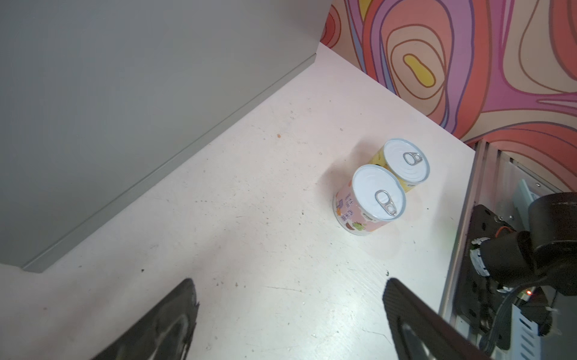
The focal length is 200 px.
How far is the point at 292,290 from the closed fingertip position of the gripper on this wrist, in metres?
0.16

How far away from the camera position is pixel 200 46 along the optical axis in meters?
0.20

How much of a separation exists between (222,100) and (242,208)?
144mm

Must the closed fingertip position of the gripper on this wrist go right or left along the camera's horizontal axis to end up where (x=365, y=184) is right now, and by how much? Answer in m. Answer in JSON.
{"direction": "right", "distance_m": 0.097}

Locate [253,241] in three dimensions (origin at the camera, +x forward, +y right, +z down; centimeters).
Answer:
(25.4, -4.6, 7.6)

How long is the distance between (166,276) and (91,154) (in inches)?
5.21

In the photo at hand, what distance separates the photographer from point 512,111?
0.42 m

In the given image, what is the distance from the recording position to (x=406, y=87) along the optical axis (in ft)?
1.72

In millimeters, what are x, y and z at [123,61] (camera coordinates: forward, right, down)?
(154, -128, -83)

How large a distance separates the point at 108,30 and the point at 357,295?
1.086ft

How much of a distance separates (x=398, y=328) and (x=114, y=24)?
0.763ft

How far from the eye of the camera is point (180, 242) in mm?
235

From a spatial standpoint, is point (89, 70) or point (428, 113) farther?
point (428, 113)

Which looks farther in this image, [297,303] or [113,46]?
[297,303]

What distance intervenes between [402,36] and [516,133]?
0.32 metres

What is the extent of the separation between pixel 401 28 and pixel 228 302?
59.7 cm

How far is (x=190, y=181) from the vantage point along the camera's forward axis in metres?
0.27

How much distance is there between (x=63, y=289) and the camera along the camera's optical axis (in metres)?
0.19

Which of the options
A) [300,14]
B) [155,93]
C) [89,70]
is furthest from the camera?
[300,14]

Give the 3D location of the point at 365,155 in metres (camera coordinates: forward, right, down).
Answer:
(0.370, 0.137, -0.037)

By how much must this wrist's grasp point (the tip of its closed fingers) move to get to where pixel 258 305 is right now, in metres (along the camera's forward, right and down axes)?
(0.129, -0.034, 0.083)

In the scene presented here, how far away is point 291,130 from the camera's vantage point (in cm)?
35.8

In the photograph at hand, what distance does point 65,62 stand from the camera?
128 millimetres

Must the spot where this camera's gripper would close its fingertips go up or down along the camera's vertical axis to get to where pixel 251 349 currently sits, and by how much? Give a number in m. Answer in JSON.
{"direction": "down", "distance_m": 0.113}

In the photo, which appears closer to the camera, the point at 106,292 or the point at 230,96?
the point at 106,292

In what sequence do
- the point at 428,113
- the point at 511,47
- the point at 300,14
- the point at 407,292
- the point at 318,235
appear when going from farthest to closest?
the point at 428,113, the point at 511,47, the point at 300,14, the point at 318,235, the point at 407,292

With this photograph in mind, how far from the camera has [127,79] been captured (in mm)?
164
